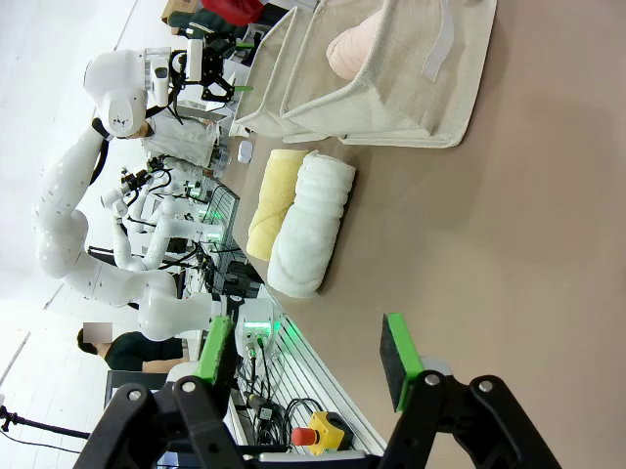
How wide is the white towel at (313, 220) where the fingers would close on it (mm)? 79 mm
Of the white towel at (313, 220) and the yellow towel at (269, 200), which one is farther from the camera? the yellow towel
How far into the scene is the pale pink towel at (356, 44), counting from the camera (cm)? 41.8 cm
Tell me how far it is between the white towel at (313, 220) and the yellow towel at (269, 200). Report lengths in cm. 19.0 cm
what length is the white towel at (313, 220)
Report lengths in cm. 20.7 cm
